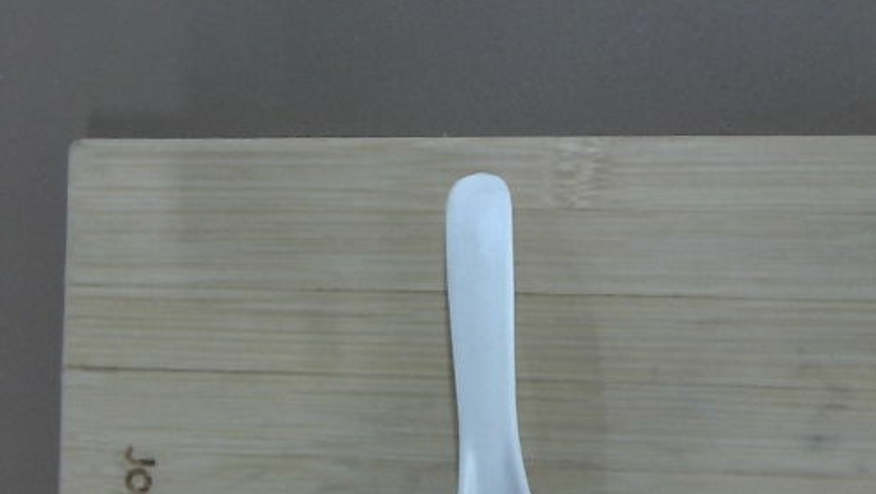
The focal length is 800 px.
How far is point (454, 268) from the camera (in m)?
0.20
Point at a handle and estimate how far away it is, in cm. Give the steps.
Pixel: (480, 207)
Edge pixels: (477, 174), (485, 463)
Apparent span = sqrt((485 - 477)^2 + (463 - 174)^2) = 289 px
Actual span ≈ 7.2 cm
Depth = focal length * actual span / apparent span = 800 * 7.2 / 289 = 19.9 cm
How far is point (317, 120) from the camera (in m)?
0.24
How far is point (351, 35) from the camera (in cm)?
23.7
